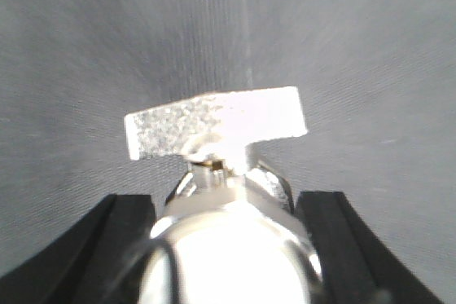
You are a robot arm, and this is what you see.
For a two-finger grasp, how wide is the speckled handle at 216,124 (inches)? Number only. 0.5
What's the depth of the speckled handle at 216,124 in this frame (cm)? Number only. 10.2
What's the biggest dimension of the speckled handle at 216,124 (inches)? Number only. 2.0
